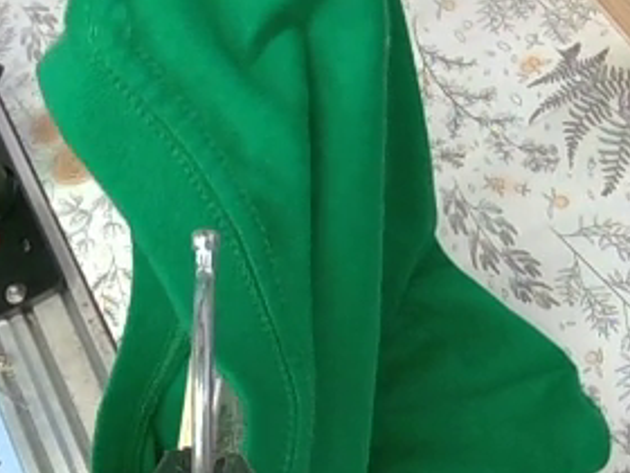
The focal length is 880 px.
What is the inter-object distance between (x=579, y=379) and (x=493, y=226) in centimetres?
11.8

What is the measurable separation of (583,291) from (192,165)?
1.396 feet

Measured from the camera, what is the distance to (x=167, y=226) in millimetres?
203

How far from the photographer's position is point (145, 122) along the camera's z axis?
20.2 centimetres

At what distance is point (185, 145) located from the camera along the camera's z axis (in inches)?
8.08

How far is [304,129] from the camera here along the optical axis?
23.6 cm

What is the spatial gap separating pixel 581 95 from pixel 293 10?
0.44 m

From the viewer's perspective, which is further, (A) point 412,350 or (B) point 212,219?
(A) point 412,350

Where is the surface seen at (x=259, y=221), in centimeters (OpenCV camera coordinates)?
(-1.3, -0.3, 20.8)

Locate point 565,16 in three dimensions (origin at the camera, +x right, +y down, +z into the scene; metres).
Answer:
(0.175, -0.153, 0.671)

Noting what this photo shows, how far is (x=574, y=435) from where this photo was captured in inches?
20.62

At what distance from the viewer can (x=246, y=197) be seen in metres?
0.21

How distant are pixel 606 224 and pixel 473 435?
6.68 inches

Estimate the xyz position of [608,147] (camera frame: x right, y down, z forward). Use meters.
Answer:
(0.193, -0.057, 0.621)

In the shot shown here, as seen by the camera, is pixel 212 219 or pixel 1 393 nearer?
pixel 212 219

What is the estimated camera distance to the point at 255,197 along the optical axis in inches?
8.34

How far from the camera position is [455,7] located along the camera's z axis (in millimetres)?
686

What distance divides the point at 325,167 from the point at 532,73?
42.2 cm

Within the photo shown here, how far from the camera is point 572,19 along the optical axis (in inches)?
26.37

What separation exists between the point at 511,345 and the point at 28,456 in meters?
0.32
